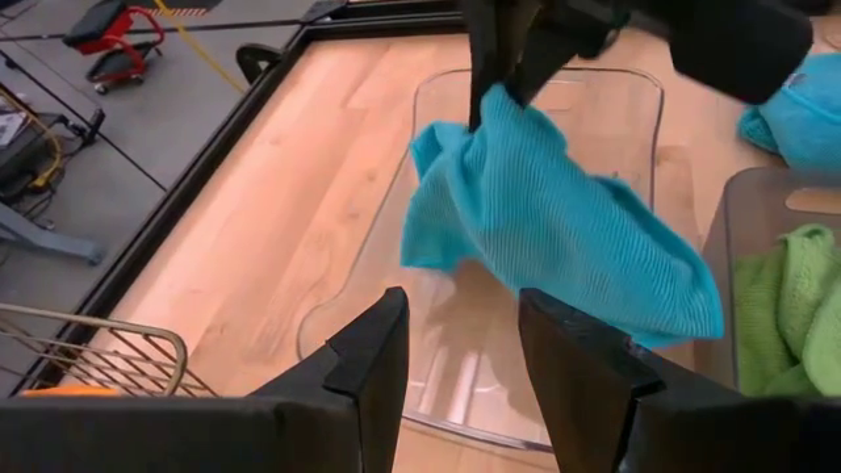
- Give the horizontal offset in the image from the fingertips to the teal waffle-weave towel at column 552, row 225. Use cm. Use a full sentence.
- The side offset from the fingertips to the teal waffle-weave towel at column 552, row 225 works out to 4.8 cm right.
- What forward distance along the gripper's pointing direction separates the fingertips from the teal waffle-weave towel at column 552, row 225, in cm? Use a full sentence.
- The teal waffle-weave towel at column 552, row 225 lies ahead of the gripper tips, along the gripper axis, by 8.7 cm.
